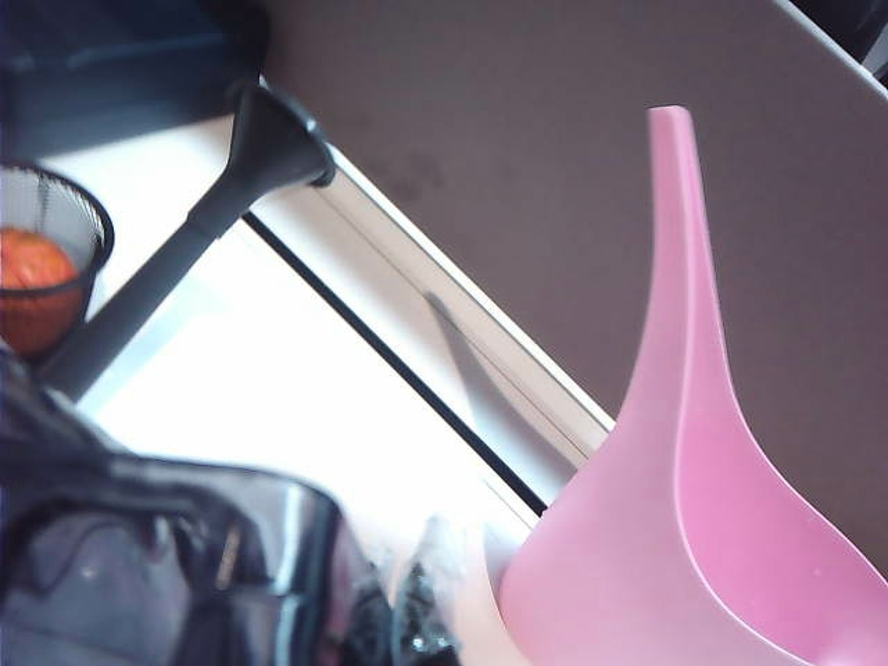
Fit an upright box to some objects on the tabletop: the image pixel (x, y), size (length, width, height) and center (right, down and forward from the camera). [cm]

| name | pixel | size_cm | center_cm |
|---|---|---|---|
| black plastic funnel | [275, 143] | [9.8, 4.6, 23.5] | [-13.6, 0.2, 30.0] |

